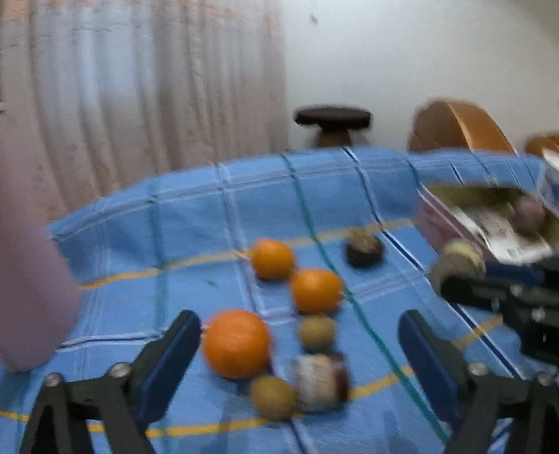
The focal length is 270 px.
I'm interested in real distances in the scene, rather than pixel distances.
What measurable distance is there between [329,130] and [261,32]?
3.149ft

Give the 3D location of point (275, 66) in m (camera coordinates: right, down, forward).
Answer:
(-0.057, -1.354, 1.999)

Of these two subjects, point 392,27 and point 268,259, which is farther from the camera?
point 392,27

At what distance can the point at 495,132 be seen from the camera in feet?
3.151

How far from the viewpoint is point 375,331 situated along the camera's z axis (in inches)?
6.98

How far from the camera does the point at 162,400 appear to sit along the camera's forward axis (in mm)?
67

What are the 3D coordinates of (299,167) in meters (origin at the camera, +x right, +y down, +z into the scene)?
(0.021, -0.066, 0.297)

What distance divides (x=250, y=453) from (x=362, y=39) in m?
2.589

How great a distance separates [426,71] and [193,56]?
193.7cm

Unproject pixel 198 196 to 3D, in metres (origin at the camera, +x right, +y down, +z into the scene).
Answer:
(-0.085, -0.032, 0.271)

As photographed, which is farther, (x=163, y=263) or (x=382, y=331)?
(x=163, y=263)

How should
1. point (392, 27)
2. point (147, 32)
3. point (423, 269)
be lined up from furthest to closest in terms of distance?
point (392, 27) > point (147, 32) > point (423, 269)

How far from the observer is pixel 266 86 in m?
1.937

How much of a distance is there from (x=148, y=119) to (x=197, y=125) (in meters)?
0.278

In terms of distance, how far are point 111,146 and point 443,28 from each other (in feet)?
8.495

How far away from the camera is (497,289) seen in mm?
101

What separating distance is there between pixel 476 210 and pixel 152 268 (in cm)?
40.8

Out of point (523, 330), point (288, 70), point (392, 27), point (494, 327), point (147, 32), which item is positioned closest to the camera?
point (523, 330)

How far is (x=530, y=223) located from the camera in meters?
0.233

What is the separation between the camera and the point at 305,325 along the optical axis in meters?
0.170

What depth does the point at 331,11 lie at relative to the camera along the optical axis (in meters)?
1.780

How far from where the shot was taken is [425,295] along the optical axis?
20.0 centimetres

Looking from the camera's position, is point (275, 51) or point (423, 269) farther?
point (275, 51)
